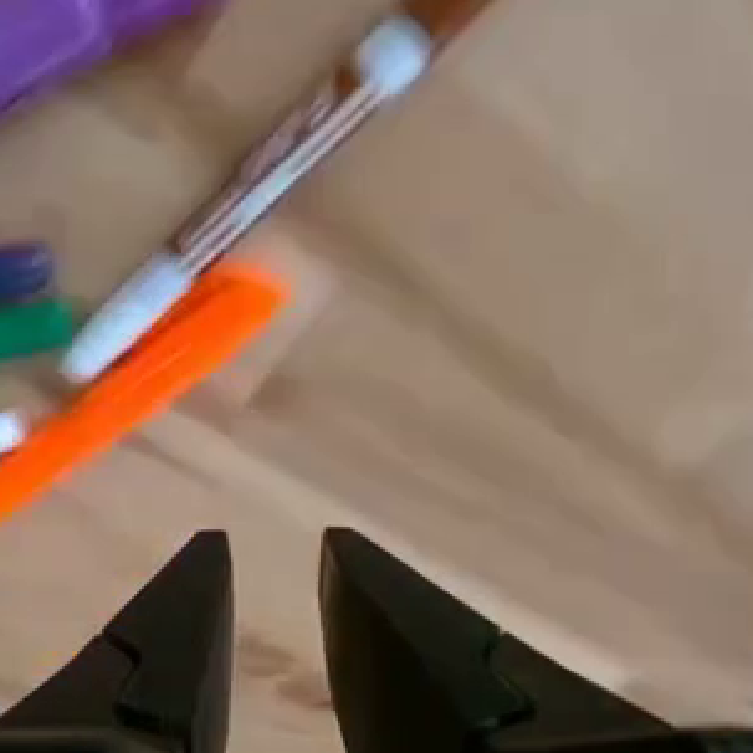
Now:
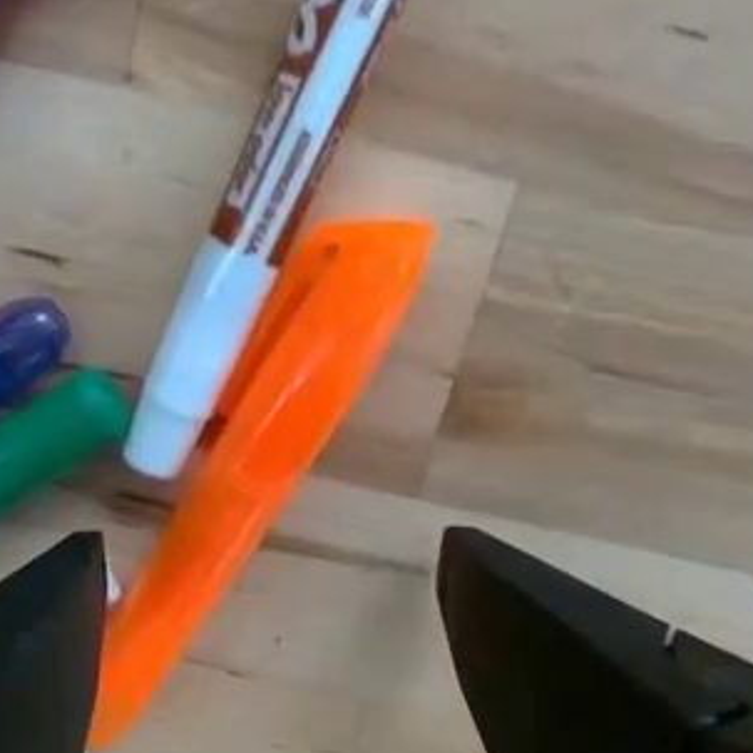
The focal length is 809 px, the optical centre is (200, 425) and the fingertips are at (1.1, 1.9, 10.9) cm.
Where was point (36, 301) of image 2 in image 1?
[39, 244]
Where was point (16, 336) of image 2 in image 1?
[18, 265]
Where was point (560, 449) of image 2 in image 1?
[311, 433]
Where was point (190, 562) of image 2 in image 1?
[74, 438]
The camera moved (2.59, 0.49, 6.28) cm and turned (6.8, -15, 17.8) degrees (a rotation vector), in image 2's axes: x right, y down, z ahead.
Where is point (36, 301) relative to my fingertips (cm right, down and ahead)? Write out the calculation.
Same point in image 1: (39, 244)
Lens distortion: small
Without the rotation = (39, 244) rotated by (-6.8, 15, -17.8) degrees = (220, 368)
Disparity in x = 220 - 36 = 184 px
Pixels from centre = 220 - 200 = 20 px
Depth = (focal length * move right - pixels from centre * move ahead) / disparity = (809 * 2.59 - 20 * 6.28) / 184 = (2095.31 - 125.6) / 184 = 1969.71 / 184 = 10.7 cm
Right of the camera = (x - centre x) * depth / focal length = (36 - 200) * 10.7 / 809 = -2.2 cm
Down from the camera = (y - centre y) * depth / focal length = (301 - 425) * 10.7 / 809 = -1.6 cm
From the fingertips = (right, down, depth) - fingertips = (-2.2, -1.6, 10.7) - (1.1, 1.9, 10.9) = (-3.3, -3.5, -0.2) cm
Between the fingers? no
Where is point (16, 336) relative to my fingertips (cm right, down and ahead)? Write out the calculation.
Same point in image 1: (18, 265)
Lens distortion: small
Without the rotation = (18, 265) rotated by (-6.8, 15, -17.8) degrees = (207, 393)
Disparity in x = 207 - 16 = 191 px
Pixels from centre = 207 - 200 = 7 px
Depth = (focal length * move right - pixels from centre * move ahead) / disparity = (809 * 2.59 - 7 * 6.28) / 191 = (2095.31 - 43.96) / 191 = 2051.35 / 191 = 10.7 cm
Right of the camera = (x - centre x) * depth / focal length = (16 - 200) * 10.7 / 809 = -2.4 cm
Down from the camera = (y - centre y) * depth / focal length = (336 - 425) * 10.7 / 809 = -1.2 cm
From the fingertips = (right, down, depth) - fingertips = (-2.4, -1.2, 10.7) - (1.1, 1.9, 10.9) = (-3.5, -3.1, -0.2) cm
Between the fingers? no
